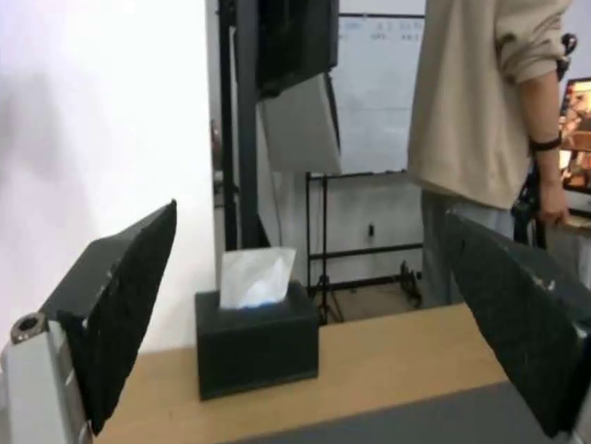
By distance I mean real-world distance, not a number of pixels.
From point (566, 143) to point (442, 140) it is 35.0 inches.
For point (566, 143) versus point (442, 140), closer to the camera is point (442, 140).
In this photo, of point (34, 281) and point (472, 340), the more distant one is point (472, 340).
